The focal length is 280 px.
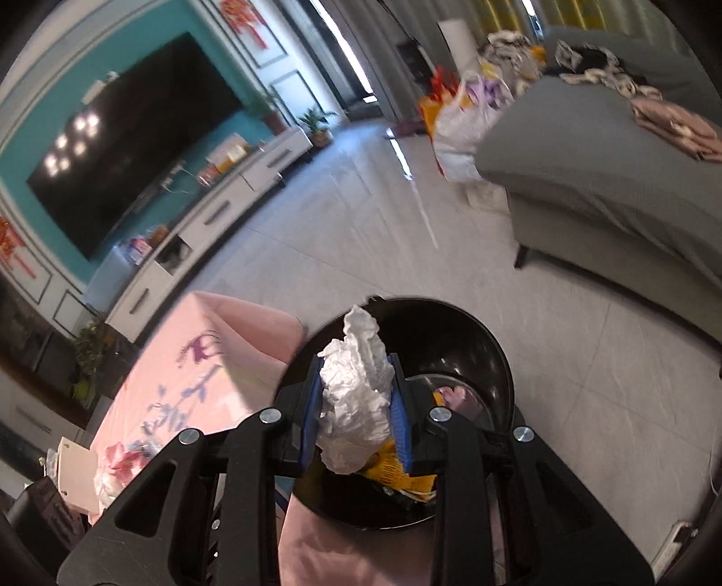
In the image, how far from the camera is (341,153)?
1.88 meters

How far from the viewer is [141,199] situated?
1444mm

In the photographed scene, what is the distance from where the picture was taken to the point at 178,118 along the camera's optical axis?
1384 millimetres

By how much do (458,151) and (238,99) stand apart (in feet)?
6.09

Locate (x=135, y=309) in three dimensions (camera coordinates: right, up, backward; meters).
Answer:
(-1.520, -0.118, -1.450)

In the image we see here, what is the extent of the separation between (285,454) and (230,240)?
1.97m

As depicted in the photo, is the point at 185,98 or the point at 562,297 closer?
the point at 562,297

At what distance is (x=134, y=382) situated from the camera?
0.45 meters

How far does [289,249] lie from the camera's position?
4.254ft

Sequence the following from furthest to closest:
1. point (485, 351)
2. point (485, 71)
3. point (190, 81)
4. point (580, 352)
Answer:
point (190, 81) > point (485, 71) > point (580, 352) > point (485, 351)

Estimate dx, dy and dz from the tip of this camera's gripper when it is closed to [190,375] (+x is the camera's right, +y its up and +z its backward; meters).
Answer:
(-0.265, -0.093, -0.237)

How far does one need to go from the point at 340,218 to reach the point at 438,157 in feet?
1.91

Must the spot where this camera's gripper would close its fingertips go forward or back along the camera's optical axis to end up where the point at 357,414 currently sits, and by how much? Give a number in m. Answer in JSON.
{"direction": "back", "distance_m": 0.030}

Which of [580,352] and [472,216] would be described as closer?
[580,352]

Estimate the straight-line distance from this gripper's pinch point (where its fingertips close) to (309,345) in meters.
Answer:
0.17

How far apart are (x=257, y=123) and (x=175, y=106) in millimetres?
713

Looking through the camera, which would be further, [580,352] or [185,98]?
[185,98]

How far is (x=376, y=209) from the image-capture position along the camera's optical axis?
3.858ft

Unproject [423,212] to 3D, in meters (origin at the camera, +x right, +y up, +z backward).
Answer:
(0.251, 0.309, -1.016)

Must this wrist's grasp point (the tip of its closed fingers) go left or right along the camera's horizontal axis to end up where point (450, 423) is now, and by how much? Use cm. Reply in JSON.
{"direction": "right", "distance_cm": 2.7}

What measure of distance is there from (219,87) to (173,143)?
1.815ft

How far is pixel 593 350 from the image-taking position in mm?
453

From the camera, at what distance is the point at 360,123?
2.22 meters

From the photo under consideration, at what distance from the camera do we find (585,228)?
0.40 m

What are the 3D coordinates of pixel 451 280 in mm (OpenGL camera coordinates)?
(268, 36, -771)

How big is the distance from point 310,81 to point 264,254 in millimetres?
1793

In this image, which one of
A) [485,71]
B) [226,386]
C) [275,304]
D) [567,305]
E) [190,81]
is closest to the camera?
[226,386]
